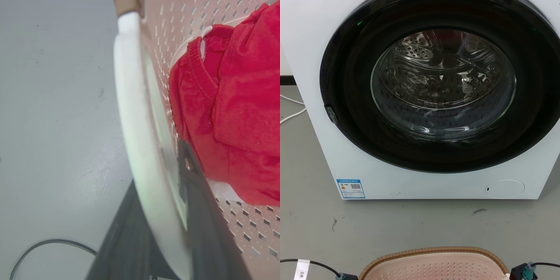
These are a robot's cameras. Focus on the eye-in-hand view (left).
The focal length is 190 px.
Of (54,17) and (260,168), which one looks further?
(54,17)

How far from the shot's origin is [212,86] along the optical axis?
0.196 meters

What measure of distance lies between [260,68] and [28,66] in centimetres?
39.9

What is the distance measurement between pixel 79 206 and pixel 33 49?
307 mm

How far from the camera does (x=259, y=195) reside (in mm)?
196

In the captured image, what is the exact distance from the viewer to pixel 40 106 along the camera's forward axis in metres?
0.388

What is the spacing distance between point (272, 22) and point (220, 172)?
0.558 feet

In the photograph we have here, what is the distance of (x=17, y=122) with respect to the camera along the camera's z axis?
403 mm

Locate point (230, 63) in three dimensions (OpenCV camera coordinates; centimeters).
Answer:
(9.7, -8.3, 18.9)

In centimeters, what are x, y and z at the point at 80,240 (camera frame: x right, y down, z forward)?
(-10.9, 18.7, 38.3)

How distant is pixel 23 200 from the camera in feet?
1.307

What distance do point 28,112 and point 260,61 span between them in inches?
15.64

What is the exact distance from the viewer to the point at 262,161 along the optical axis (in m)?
0.182

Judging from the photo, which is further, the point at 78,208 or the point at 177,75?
the point at 78,208

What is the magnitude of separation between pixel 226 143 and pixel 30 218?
15.26 inches

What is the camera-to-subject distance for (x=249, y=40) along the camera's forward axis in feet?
0.587

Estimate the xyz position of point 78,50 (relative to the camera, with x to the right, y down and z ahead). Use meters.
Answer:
(-0.111, -0.164, 0.365)

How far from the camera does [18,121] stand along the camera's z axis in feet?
1.321

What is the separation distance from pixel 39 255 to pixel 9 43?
410 mm

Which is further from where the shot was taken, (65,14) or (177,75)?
(65,14)

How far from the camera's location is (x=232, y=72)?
7.46 inches
